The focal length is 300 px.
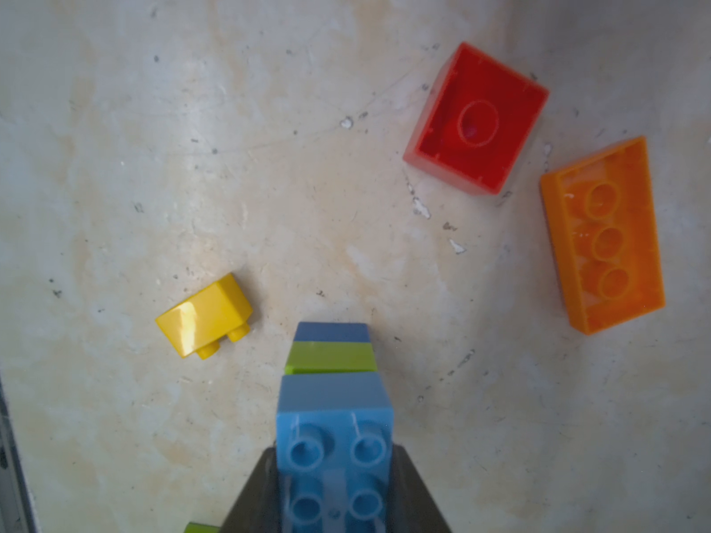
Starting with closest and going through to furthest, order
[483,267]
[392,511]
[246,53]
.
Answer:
[392,511]
[246,53]
[483,267]

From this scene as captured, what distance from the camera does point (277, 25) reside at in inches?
4.44

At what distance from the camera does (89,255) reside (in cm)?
12.4

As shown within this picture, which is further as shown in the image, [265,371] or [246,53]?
[265,371]

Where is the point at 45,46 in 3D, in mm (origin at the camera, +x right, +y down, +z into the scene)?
(-117, -77, 109)

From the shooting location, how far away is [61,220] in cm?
12.0

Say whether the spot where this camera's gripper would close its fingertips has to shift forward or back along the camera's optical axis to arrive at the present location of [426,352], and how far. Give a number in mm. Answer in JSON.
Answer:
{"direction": "forward", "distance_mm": 48}

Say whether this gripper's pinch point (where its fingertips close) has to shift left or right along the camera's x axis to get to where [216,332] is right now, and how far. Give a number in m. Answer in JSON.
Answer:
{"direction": "left", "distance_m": 0.052}

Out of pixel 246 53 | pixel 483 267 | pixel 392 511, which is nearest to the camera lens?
pixel 392 511

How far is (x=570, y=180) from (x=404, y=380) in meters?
0.10

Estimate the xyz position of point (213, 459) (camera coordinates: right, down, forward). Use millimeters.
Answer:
(-74, 94, 146)

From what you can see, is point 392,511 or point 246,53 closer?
point 392,511

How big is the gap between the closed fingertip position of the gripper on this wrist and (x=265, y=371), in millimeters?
60

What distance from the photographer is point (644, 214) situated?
12.1 centimetres

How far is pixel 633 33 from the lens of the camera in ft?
0.40

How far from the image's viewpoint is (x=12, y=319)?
127mm

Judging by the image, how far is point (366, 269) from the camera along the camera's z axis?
0.13m

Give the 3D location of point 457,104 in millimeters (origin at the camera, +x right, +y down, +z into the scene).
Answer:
(33, -50, 104)

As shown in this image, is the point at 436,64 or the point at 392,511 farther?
the point at 436,64

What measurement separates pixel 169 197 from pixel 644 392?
234 mm

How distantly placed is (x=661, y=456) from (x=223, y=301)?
8.93 inches

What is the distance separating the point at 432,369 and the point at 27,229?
0.619ft

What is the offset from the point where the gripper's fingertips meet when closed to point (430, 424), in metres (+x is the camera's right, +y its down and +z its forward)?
(0.042, 0.018, 0.056)

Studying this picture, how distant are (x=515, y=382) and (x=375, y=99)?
134mm

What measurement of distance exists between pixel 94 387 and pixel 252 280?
96 millimetres

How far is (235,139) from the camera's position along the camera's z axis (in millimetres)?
119

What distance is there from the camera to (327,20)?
11.4 cm
